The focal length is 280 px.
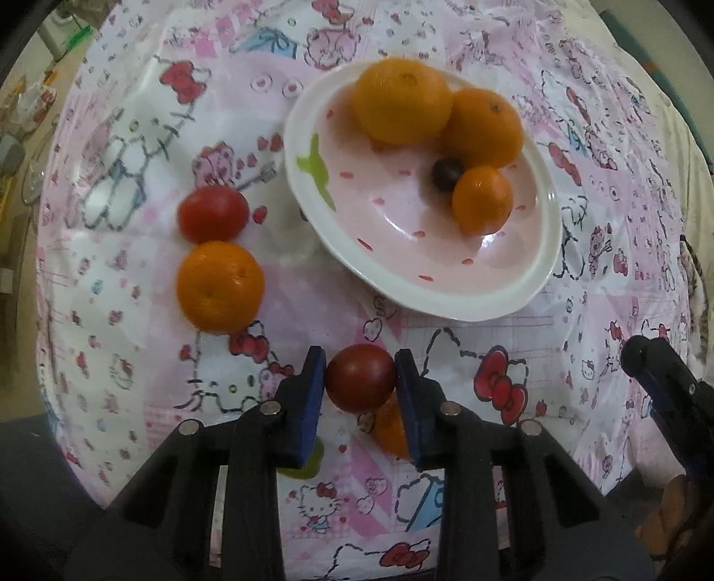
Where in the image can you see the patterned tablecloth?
(134, 147)

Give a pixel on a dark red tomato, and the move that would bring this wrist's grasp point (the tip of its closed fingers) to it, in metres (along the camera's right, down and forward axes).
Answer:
(360,377), offset (0.001, 0.002, -0.021)

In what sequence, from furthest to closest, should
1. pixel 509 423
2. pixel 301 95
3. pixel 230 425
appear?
1. pixel 509 423
2. pixel 301 95
3. pixel 230 425

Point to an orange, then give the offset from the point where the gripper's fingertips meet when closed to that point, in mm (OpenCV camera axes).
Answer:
(219, 287), offset (-60, -35, -22)

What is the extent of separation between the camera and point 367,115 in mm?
137

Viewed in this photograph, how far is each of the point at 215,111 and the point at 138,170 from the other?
6.0 cm

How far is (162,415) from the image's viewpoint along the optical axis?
10.8 centimetres

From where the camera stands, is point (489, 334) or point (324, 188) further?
point (489, 334)

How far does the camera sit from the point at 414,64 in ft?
0.401

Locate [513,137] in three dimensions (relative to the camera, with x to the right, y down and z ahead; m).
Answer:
(0.102, -0.098, 0.140)

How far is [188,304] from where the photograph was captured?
0.106m

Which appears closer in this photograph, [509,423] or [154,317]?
[154,317]

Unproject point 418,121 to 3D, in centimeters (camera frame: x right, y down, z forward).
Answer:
(3.4, -9.3, 13.3)

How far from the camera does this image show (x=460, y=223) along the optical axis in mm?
156

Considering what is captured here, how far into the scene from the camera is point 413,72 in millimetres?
120

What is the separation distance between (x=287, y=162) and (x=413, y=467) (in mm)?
186

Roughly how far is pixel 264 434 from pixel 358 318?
0.298 feet

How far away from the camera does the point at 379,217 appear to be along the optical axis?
15.8 cm

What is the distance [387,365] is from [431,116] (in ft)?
0.442

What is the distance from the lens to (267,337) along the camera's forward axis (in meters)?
0.139
